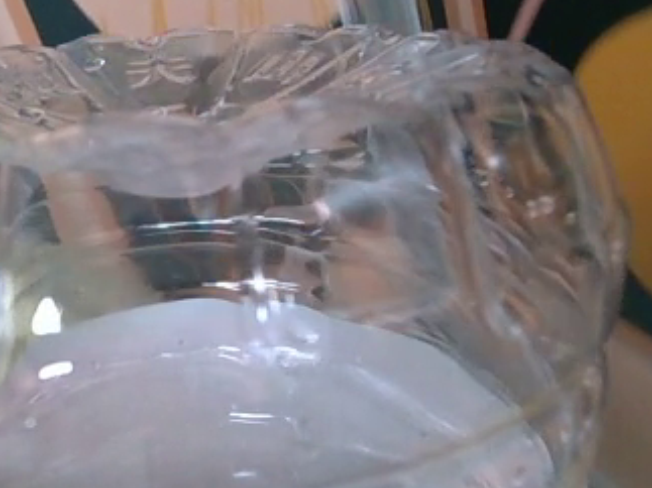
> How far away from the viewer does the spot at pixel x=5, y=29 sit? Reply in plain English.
That's 494 mm.
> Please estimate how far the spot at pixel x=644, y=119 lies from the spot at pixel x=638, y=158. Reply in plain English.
roughly 24 mm
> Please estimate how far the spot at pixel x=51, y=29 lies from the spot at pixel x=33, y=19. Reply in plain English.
The distance is about 14 mm.
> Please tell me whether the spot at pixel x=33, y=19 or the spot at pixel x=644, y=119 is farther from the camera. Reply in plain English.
I think the spot at pixel x=33, y=19.
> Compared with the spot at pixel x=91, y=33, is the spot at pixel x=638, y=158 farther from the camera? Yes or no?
No.
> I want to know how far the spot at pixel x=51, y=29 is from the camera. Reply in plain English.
Roughly 507 mm from the viewpoint.
